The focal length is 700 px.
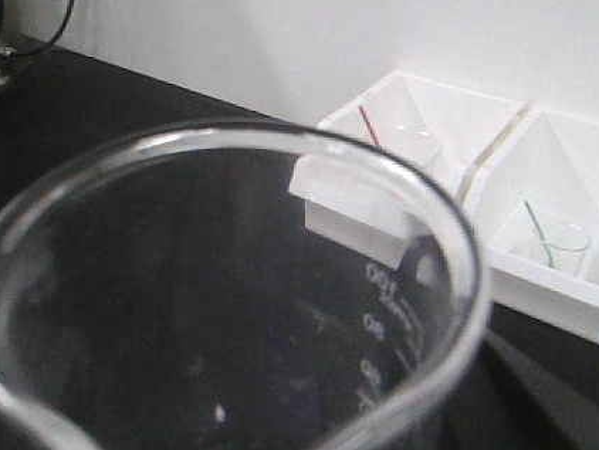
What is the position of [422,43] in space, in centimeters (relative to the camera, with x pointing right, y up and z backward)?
(14.2, 21.1, -81.6)

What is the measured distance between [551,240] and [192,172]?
0.706 meters

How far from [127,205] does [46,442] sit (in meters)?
0.041

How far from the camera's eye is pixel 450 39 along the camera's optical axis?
2.615 feet

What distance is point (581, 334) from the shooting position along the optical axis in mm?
642

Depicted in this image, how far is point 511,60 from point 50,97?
24.55 inches

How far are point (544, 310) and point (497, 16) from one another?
319mm

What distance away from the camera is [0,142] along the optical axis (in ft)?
2.843

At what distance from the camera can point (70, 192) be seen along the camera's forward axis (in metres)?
0.103

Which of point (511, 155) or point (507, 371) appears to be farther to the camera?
point (511, 155)

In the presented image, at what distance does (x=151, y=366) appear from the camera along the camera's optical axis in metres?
0.114

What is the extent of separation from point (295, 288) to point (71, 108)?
909 millimetres

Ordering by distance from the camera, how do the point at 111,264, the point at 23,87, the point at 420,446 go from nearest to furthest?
1. the point at 420,446
2. the point at 111,264
3. the point at 23,87

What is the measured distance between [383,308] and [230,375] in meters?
0.030

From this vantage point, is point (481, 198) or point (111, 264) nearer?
point (111, 264)

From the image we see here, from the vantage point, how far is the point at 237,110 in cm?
97.8

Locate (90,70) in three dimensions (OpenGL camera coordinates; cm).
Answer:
(-32.8, 24.3, -107.0)

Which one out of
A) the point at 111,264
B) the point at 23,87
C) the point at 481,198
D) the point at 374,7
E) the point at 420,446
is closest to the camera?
the point at 420,446

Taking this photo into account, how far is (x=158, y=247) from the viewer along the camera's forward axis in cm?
11.6

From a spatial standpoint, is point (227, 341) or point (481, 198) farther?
point (481, 198)

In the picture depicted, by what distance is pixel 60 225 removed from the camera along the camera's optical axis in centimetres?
10.2

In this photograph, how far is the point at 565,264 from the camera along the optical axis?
0.728 metres

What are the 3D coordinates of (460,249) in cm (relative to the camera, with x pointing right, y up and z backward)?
(2.2, -0.3, -9.8)
